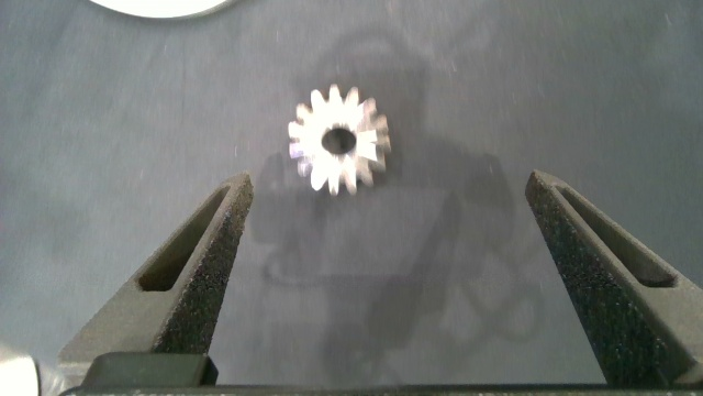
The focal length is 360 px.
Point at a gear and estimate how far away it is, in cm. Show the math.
Position in the image: (341, 142)
Edge pixels: (292, 142), (388, 137)
Size in the image = sqrt((388 - 292)**2 + (142 - 137)**2) = 96 px
Actual size ~ 4.0 cm
Distance = focal length * actual size / size in the image = 360 * 4.0 / 96 = 15.0 cm
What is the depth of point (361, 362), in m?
0.21
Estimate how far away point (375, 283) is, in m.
0.19
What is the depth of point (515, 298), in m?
0.19
